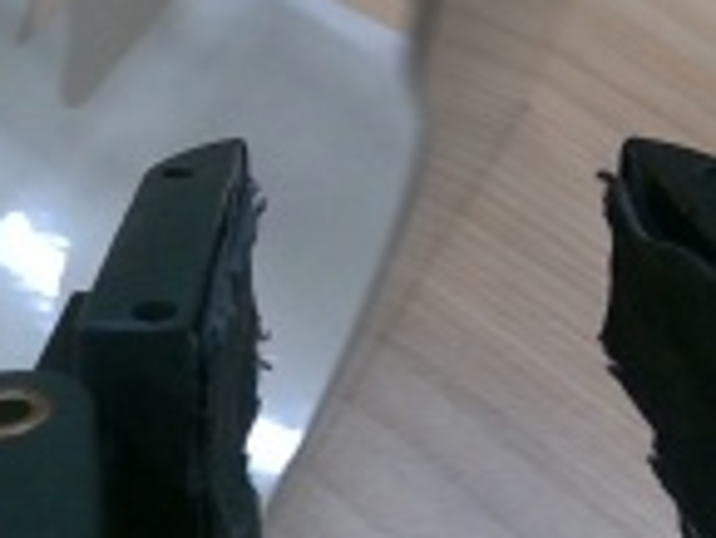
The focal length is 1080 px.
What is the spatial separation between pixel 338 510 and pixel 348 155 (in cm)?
6.7

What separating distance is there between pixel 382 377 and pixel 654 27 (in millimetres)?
116

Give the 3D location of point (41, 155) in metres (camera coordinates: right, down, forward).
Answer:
(-0.054, -0.020, 0.181)

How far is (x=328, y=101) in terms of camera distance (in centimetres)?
20.4

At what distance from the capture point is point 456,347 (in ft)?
0.58

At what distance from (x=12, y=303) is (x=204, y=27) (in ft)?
0.24

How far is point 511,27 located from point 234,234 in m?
0.15

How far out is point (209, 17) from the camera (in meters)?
0.21

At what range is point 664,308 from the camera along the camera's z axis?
0.09 meters

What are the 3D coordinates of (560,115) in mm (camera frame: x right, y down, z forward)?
(41, -31, 215)

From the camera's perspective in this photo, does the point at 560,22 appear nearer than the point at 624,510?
No

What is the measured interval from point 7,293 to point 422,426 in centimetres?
6.7

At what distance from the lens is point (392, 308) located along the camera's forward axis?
17.9 cm

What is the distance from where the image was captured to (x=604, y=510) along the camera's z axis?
6.56 inches

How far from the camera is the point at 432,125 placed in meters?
0.20

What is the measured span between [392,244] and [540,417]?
3.8 centimetres

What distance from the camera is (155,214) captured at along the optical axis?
87 millimetres

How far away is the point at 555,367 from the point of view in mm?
179

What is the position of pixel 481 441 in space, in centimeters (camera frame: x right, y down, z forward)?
(1.9, 2.6, 16.9)
